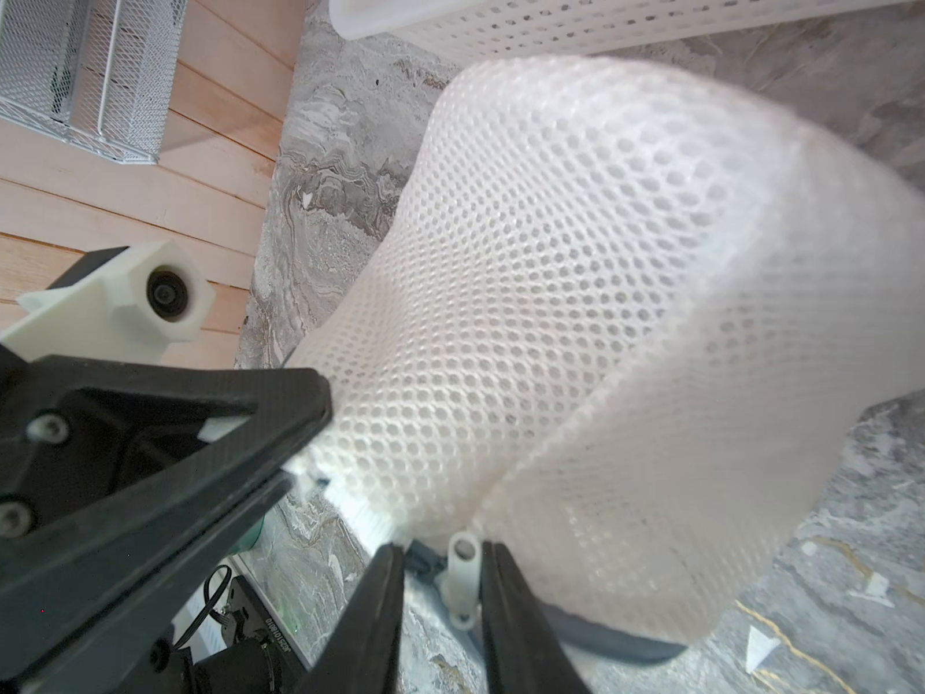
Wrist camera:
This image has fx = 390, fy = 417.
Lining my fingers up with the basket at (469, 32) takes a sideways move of 0.5 in right.
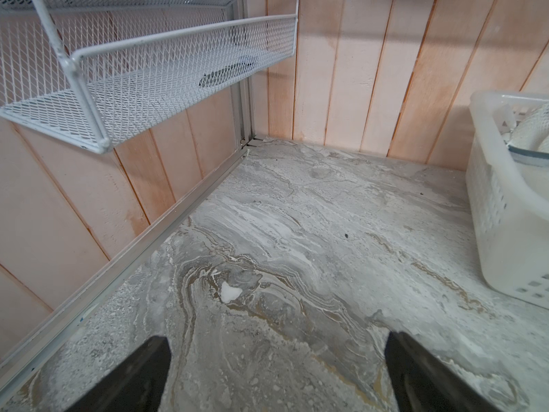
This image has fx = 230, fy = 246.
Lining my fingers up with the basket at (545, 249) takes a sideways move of 7.4 in right.
